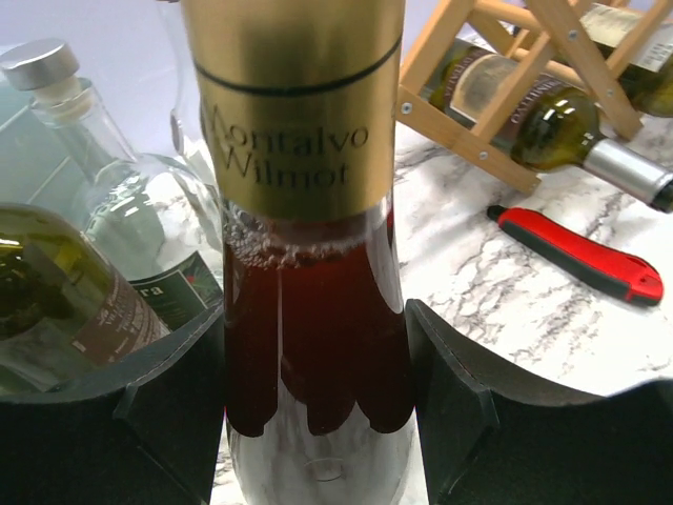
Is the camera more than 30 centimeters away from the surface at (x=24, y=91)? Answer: no
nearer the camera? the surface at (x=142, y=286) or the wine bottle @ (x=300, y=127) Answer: That's the wine bottle @ (x=300, y=127).
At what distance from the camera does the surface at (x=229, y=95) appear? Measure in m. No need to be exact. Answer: Roughly 0.06 meters from the viewpoint.
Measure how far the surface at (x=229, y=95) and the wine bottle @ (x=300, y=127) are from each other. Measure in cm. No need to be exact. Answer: About 1 centimeter.
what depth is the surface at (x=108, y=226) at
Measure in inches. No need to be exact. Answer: Maybe 10 inches.
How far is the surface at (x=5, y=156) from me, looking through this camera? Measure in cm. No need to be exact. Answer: Somewhere near 27 centimeters.
